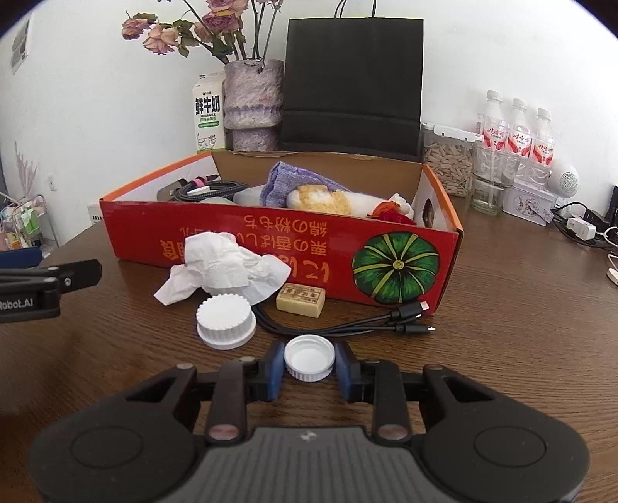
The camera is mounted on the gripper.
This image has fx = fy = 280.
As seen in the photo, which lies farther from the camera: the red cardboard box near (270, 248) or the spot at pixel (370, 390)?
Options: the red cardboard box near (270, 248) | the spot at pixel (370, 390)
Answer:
the red cardboard box near (270, 248)
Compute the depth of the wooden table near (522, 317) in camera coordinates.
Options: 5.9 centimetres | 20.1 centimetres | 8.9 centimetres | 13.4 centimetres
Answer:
20.1 centimetres
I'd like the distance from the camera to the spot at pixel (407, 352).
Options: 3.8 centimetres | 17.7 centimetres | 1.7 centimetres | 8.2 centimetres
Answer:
17.7 centimetres
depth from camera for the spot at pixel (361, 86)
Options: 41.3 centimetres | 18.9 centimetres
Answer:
41.3 centimetres
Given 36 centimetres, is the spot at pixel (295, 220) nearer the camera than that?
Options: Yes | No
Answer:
Yes
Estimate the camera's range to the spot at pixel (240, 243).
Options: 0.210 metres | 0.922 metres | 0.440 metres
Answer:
0.210 metres
